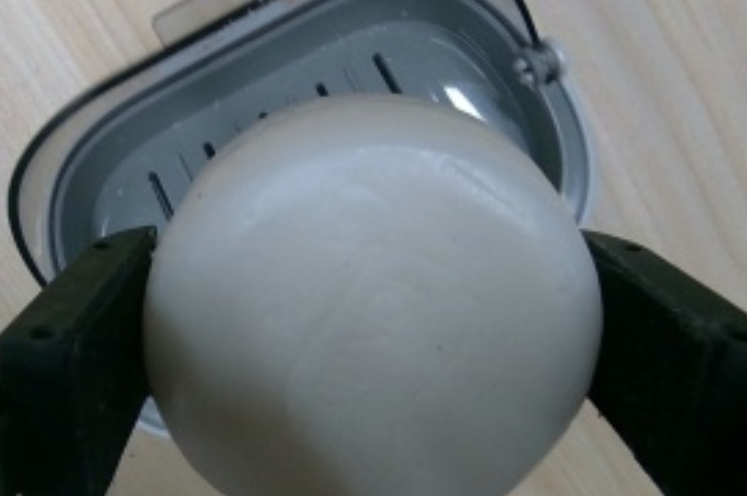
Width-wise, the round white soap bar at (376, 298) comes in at 0.064 m.
